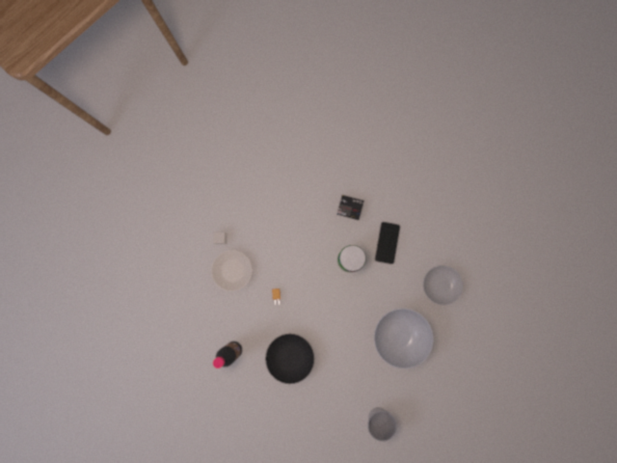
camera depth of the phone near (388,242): 4.8 ft.
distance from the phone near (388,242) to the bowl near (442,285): 0.8 ft.
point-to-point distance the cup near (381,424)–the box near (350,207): 2.4 ft.
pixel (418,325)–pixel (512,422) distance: 1.4 ft.
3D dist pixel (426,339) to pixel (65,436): 4.1 ft.
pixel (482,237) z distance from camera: 4.8 ft.
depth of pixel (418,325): 4.6 ft.
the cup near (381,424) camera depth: 4.6 ft.
